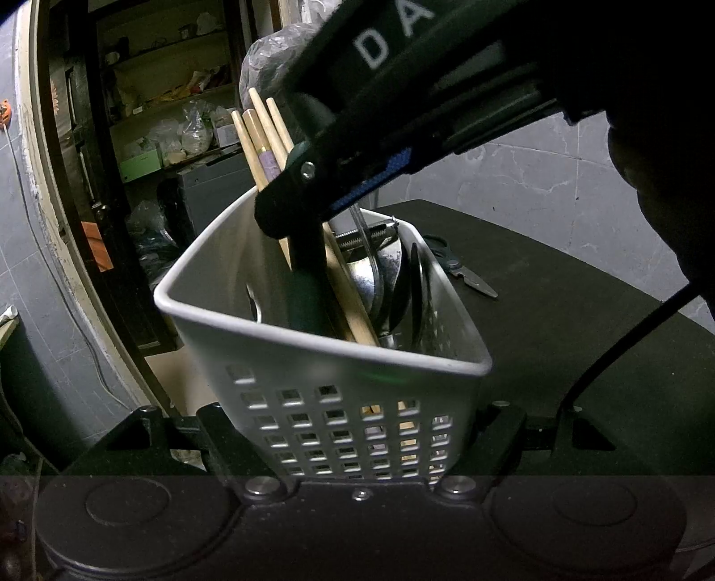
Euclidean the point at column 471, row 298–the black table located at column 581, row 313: 0.130m.
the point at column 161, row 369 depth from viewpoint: 1.477m.
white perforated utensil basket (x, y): column 331, row 358
